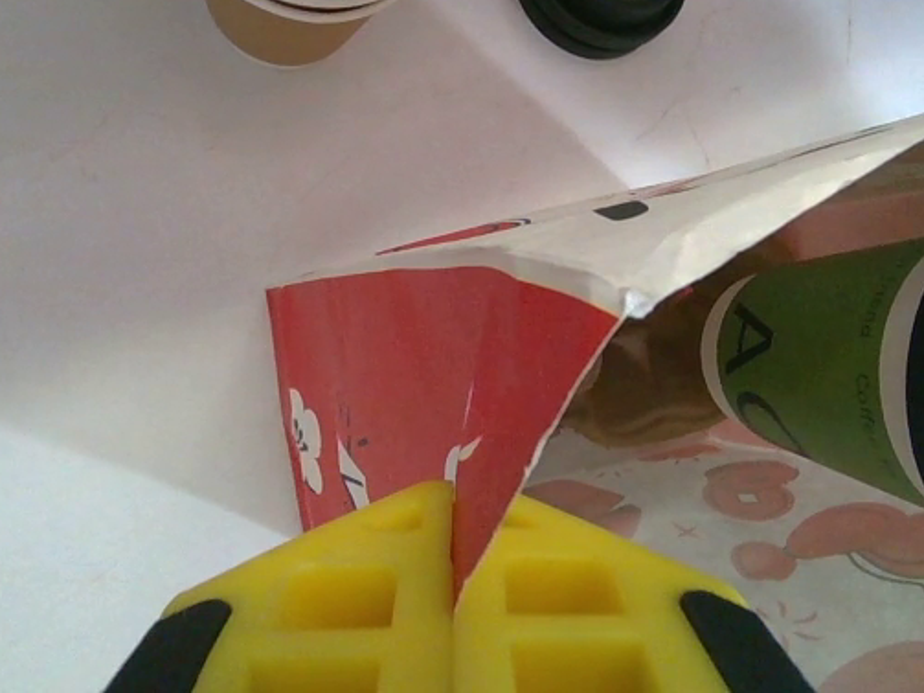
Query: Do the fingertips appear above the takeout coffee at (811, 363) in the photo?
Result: No.
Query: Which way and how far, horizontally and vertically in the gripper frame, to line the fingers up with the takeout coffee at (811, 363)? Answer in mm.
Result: It's 99 millimetres to the right and 41 millimetres down.
